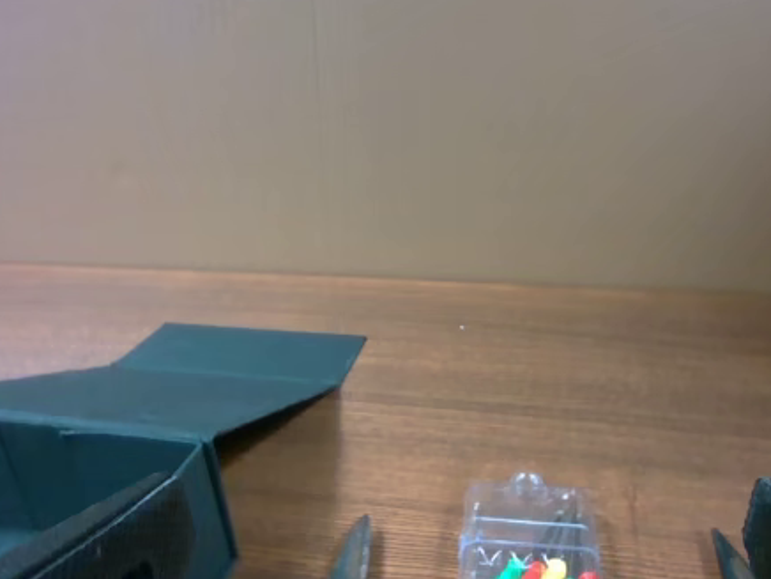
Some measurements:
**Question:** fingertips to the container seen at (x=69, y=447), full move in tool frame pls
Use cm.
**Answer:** 20.4 cm left, 11.9 cm down and 15.6 cm forward

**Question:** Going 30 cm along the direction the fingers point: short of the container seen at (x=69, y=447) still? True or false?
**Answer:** false

